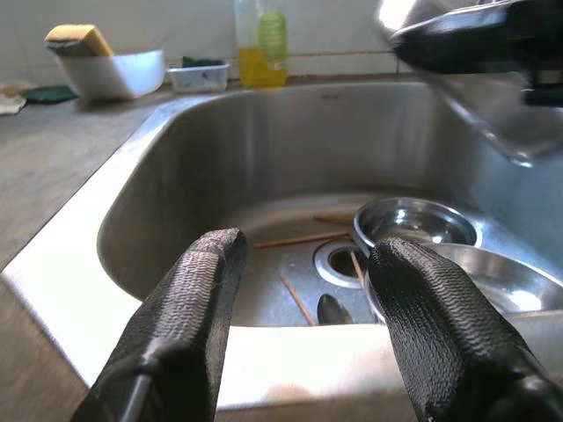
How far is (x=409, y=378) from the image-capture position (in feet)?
0.272

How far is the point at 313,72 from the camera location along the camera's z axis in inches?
22.08

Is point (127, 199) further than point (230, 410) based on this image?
Yes

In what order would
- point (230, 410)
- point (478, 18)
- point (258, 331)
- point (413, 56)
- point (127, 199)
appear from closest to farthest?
1. point (230, 410)
2. point (258, 331)
3. point (478, 18)
4. point (413, 56)
5. point (127, 199)

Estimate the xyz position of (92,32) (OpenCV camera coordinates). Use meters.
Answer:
(-0.219, -0.204, 0.406)

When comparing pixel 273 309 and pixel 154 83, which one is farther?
pixel 154 83

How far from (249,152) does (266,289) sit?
7.81 inches

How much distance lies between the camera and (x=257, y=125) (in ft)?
1.671

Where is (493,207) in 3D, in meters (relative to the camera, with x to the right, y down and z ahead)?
(0.287, -0.005, 0.487)

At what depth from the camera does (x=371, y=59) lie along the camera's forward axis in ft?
1.828

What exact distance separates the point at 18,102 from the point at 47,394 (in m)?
0.498

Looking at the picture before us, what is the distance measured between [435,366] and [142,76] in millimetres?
485

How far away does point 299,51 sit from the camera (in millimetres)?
545

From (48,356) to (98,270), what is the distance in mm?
45

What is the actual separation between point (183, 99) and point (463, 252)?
1.225 ft

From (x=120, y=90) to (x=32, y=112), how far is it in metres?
0.106

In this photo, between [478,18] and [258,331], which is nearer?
[258,331]

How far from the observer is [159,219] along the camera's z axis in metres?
0.300

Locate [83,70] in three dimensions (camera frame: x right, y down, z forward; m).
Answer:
(-0.243, -0.170, 0.430)

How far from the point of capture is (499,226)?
1.575ft

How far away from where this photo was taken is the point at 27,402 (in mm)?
104

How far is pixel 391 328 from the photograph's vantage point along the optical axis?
3.75 inches

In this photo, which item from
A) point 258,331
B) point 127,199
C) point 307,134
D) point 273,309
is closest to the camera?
point 258,331
